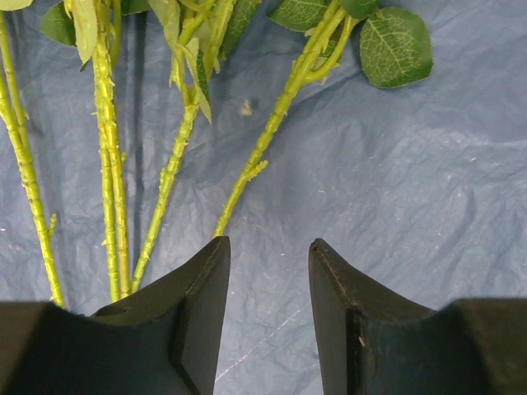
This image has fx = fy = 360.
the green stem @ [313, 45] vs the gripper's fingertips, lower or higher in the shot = higher
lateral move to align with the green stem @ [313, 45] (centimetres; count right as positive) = 2
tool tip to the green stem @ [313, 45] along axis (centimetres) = 7
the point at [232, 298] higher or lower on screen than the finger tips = lower
